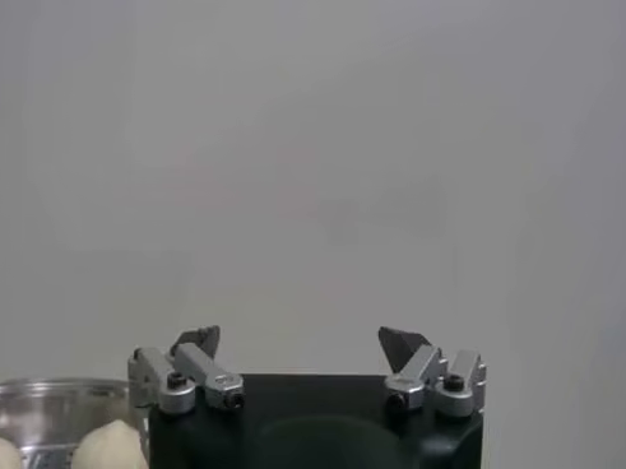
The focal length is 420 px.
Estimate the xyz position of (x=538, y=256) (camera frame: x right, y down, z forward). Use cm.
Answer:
(27.3, 2.7, 52.7)

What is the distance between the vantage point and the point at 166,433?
129 millimetres

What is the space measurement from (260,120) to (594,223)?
0.465 meters

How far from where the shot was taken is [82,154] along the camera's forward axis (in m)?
0.736

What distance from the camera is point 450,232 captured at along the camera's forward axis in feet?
1.823

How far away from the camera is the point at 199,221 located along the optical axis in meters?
0.653

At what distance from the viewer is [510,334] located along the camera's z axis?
0.523m

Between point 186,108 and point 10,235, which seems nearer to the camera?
point 186,108

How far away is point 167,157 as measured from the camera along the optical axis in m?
0.686

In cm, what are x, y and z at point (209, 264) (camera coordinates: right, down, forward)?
(-16.1, 4.6, 63.7)

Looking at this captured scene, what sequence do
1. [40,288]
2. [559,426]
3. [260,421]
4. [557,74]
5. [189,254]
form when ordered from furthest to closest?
[40,288]
[189,254]
[557,74]
[559,426]
[260,421]

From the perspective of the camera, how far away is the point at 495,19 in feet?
1.900

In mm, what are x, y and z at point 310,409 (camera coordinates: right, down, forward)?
(-1, 60, 143)

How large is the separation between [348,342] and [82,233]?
0.499m

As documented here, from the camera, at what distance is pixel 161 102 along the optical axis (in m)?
0.703

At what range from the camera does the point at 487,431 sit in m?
0.514

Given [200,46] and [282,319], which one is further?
[200,46]

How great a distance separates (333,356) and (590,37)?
52.4 centimetres

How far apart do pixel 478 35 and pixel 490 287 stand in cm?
33.9

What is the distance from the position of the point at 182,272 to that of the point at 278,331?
18.3 cm

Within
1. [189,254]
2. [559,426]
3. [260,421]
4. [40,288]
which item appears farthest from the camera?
[40,288]

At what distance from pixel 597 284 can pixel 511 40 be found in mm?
329

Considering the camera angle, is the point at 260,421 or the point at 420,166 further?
the point at 420,166
